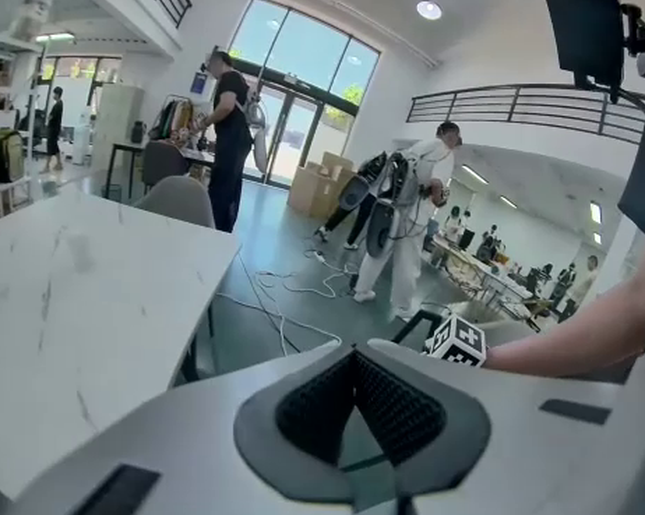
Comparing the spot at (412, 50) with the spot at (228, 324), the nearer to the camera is the spot at (228, 324).
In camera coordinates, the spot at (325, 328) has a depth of 1.4 m.
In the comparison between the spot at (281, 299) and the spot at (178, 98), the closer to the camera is the spot at (281, 299).
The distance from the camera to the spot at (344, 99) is 4.1 m.
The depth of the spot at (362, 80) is 3.9 m.
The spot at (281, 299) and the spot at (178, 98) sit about 4.5 m from each other.
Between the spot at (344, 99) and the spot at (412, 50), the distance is 2.1 m.
